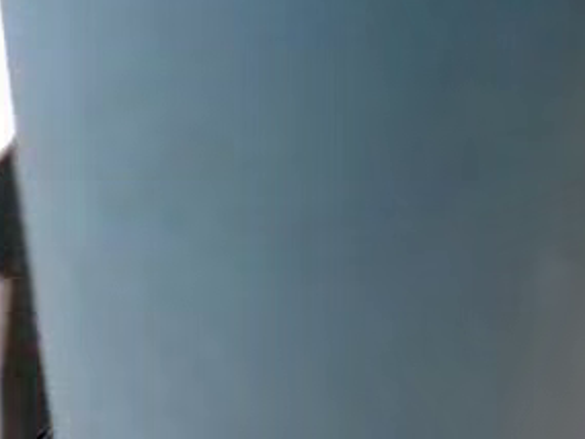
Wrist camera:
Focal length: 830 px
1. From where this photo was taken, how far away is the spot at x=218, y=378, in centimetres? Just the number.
5
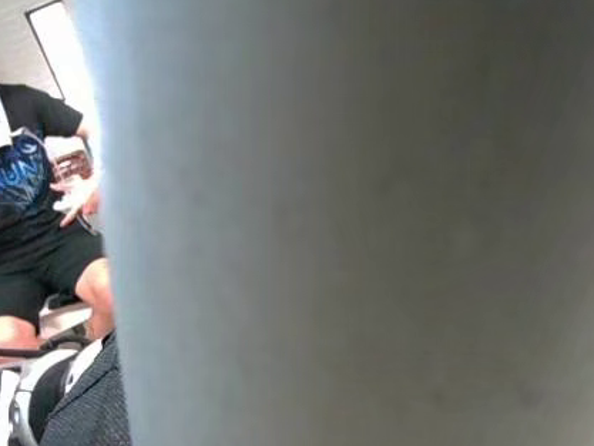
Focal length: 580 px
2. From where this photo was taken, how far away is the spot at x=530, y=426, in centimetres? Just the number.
5
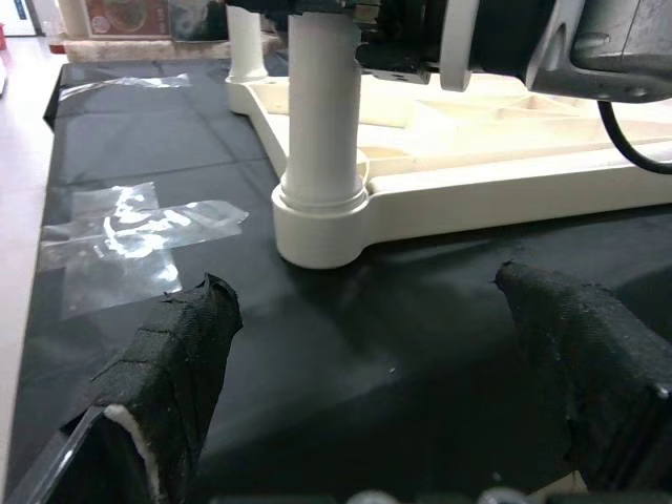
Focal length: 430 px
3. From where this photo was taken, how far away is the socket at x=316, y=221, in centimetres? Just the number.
23
